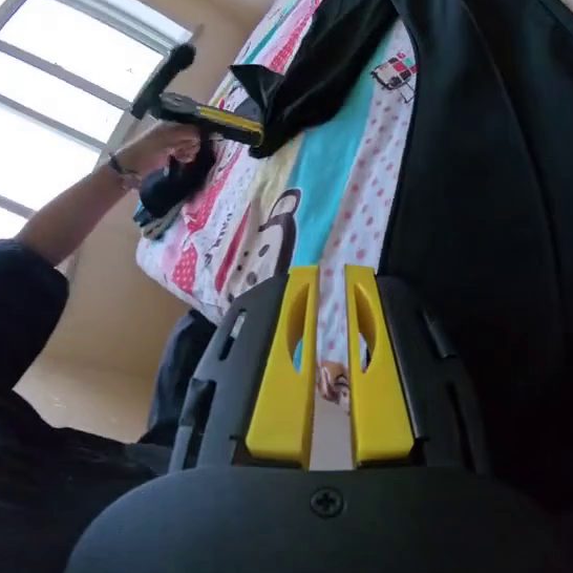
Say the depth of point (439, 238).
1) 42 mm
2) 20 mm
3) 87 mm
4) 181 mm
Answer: 4
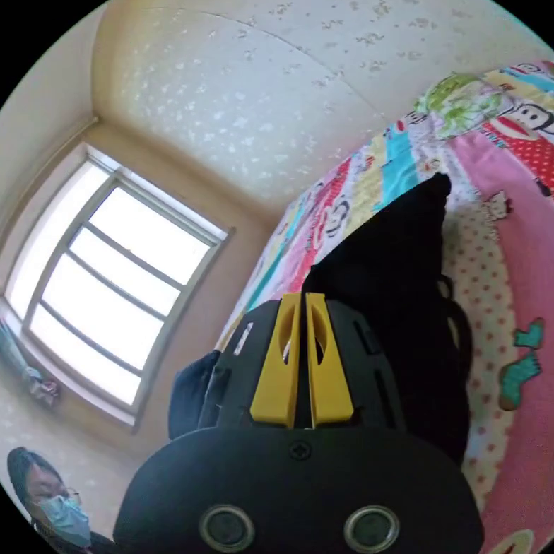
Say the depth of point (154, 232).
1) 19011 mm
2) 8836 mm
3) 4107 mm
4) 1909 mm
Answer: 4
